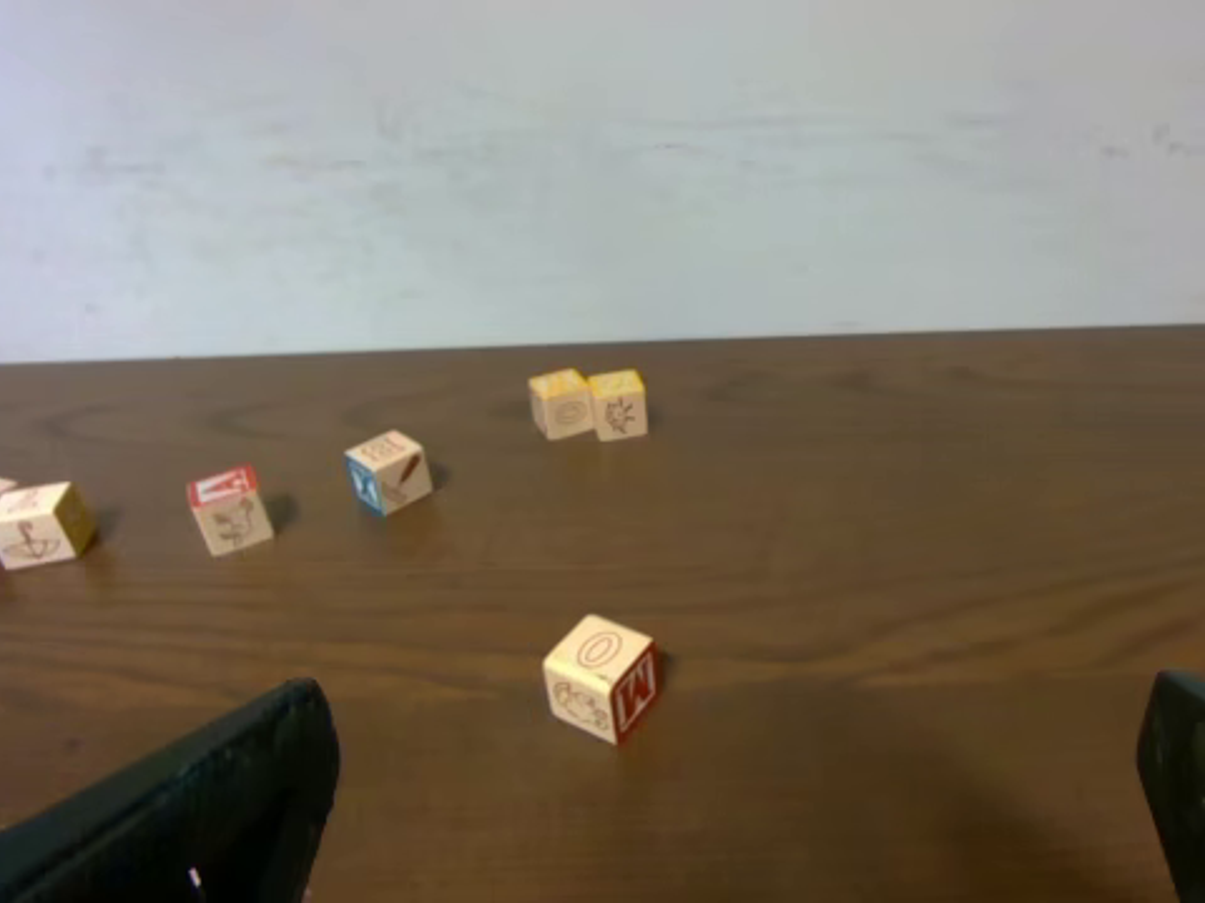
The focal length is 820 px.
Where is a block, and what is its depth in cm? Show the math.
Pixel: (603, 665)
Edge pixels: (554, 652), (653, 702)
Size in pixels = sqrt((653 - 554)^2 + (702 - 652)^2) = 111 px
True size ≈ 4.2 cm
Depth = focal length * true size / size in pixels = 820 * 4.2 / 111 = 31.0 cm
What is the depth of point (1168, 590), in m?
0.35
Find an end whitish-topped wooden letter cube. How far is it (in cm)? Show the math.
Pixel: (38, 528)
Edge pixels: (31, 487), (45, 563)
Size in pixels = sqrt((45 - 31)^2 + (563 - 487)^2) = 77 px
True size ≈ 3.8 cm
Depth = focal length * true size / size in pixels = 820 * 3.8 / 77 = 40.5 cm
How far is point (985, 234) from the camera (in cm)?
55.7
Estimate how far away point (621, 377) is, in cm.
48.8
